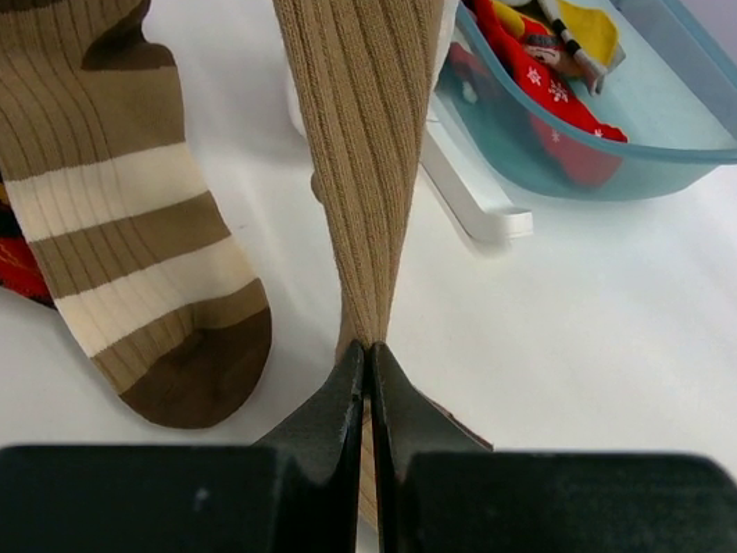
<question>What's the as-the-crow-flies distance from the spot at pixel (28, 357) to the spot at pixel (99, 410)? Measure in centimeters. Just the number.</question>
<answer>3.2</answer>
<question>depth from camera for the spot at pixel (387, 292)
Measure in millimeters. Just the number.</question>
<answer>133</answer>
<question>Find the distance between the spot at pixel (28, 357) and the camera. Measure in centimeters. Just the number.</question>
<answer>19.8</answer>
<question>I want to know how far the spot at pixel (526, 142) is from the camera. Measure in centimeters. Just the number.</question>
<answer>33.0</answer>
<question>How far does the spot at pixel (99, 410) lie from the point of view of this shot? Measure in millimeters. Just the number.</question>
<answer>197</answer>
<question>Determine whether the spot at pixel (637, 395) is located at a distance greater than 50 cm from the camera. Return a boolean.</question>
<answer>false</answer>
